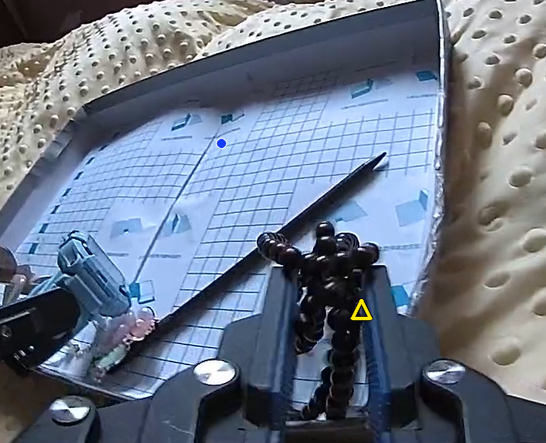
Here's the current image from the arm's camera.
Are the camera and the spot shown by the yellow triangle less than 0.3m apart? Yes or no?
yes
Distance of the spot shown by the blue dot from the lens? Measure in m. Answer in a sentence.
Its depth is about 0.314m.
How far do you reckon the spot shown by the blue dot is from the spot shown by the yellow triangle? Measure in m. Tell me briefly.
About 0.222m.
